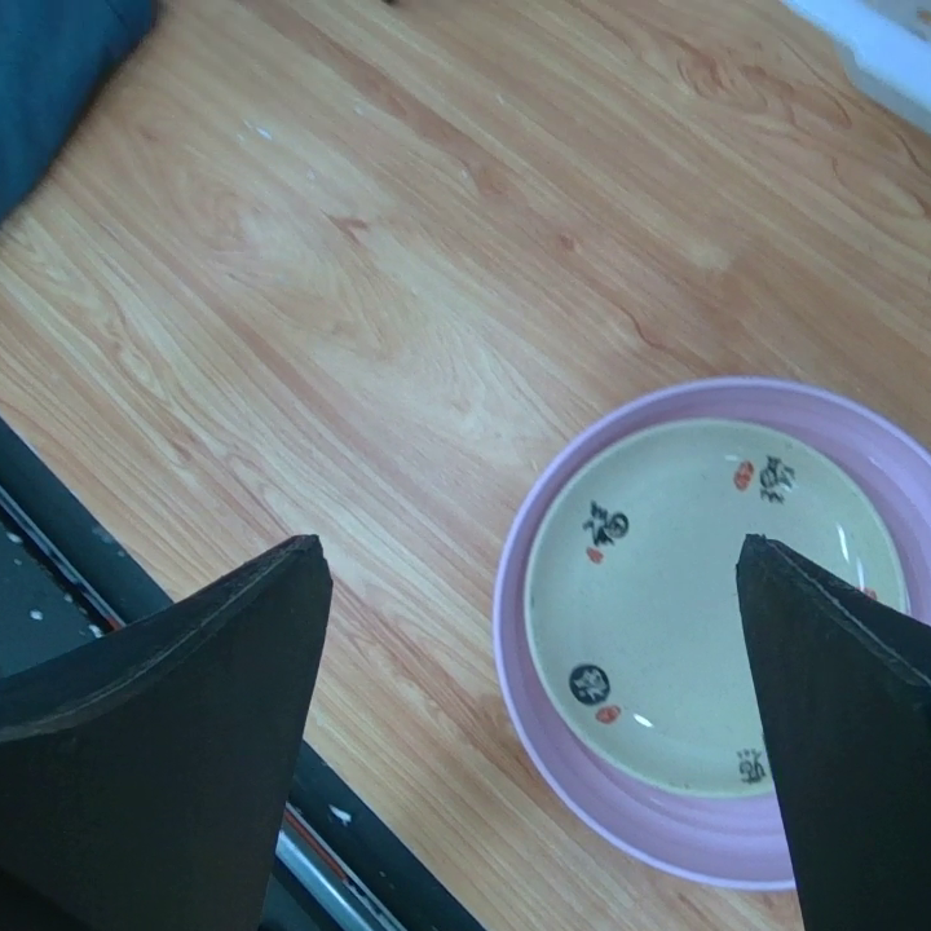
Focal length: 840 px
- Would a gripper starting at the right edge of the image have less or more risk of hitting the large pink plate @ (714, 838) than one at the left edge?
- more
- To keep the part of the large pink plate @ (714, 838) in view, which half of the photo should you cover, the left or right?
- left
